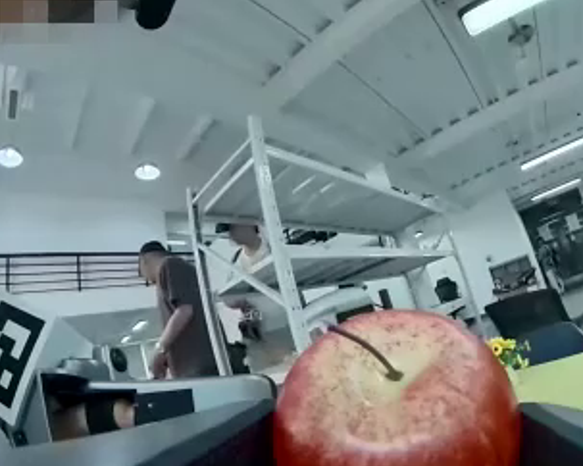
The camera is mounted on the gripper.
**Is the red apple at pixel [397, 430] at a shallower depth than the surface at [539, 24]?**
yes

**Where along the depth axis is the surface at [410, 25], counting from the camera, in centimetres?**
178 centimetres

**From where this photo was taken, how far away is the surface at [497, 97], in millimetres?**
2516 millimetres

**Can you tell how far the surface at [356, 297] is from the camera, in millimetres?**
1333 millimetres

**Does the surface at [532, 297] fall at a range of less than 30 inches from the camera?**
no

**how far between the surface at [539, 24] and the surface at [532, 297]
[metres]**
2.32 metres

